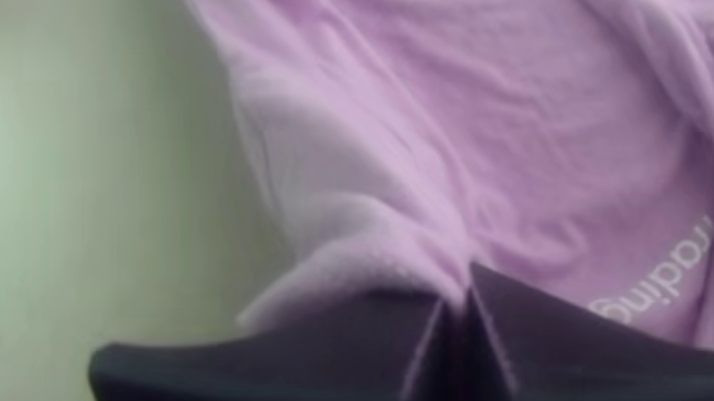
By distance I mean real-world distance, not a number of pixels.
How far apart, point to point, are the spot at (543, 193) and the spot at (608, 79)? Approximately 6.8 centimeters
So how far away from us is the spot at (568, 23) in this picture? Approximately 23.8 centimeters
Depth of the spot at (543, 193) from the viewer? Approximately 22.6 centimeters
The spot at (658, 271) from the spot at (155, 231), distance? Approximately 23.9 centimeters
Along the viewing direction, how far away is the spot at (96, 296)? Approximately 24.7 centimeters
What distance is there between the spot at (696, 131) and the spot at (96, 296)? Approximately 31.5 centimeters
Is the spot at (155, 231) less than 62 centimeters out from the lens? Yep
